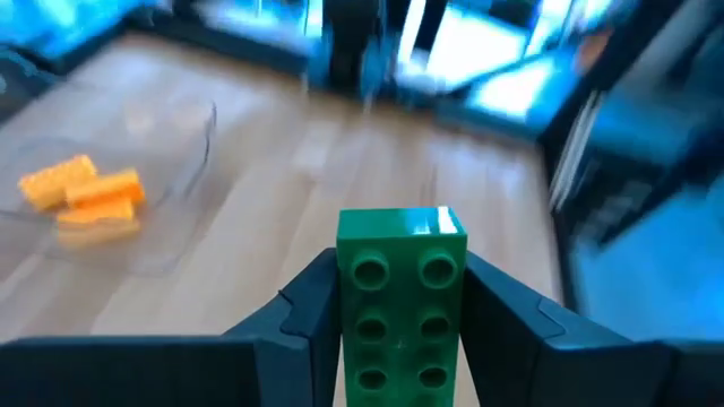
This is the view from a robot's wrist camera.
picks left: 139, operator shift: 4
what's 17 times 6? 102
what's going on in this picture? a black gripper is holding a green block with round studs above a wooden surface, with a clear container of orange pieces off to the left.
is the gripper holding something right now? yes, it's holding a green block.
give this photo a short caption green block held in a black gripper
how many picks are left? 139 picks
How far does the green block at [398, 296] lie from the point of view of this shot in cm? 9.4cm.
